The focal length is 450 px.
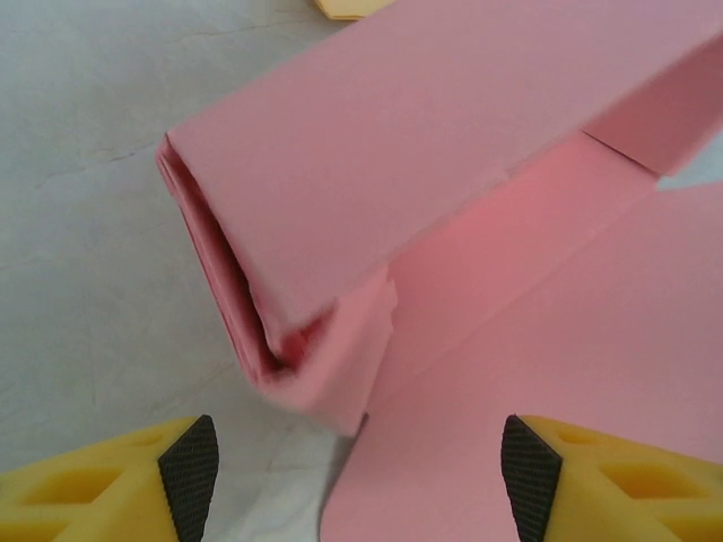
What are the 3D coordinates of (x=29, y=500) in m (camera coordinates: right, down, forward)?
(-0.045, 0.032, 0.061)

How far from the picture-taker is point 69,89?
151 mm

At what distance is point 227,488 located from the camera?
0.134 metres

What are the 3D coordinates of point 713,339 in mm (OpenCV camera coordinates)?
(135, 25, 165)

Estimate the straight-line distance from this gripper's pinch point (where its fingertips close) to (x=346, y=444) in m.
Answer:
0.065

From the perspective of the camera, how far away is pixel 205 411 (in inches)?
5.44

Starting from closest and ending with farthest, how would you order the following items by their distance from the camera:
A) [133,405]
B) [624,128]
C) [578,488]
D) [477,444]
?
[578,488], [133,405], [477,444], [624,128]

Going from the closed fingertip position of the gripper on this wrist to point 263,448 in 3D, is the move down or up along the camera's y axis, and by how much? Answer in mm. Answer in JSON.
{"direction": "down", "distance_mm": 21}

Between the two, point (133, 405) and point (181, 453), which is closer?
point (181, 453)

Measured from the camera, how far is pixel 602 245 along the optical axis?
6.90 inches

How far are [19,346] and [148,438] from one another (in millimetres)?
73

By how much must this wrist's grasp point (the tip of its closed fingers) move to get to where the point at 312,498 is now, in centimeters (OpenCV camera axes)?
(-1.5, 3.8, 5.0)

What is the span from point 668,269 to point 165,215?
7.47 inches

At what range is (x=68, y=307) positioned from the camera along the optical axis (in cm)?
13.1

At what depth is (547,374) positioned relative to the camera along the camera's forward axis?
0.530 ft

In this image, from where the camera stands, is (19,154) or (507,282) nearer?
(19,154)

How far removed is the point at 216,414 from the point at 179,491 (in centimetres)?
6.6

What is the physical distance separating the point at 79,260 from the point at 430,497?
0.138 m

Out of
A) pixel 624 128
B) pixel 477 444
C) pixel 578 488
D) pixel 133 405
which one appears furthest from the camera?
pixel 624 128

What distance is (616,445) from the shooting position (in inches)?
2.92

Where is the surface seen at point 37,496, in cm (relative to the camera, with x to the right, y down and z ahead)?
(-4.5, 3.2, 6.3)

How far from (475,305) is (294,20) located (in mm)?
151

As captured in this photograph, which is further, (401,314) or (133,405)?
(401,314)

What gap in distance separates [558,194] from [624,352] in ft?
0.219

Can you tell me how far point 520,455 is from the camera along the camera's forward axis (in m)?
0.084

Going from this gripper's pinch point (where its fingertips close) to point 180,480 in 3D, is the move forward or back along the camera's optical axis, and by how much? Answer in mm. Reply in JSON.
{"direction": "back", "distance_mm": 17}

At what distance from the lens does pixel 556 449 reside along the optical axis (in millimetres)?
72
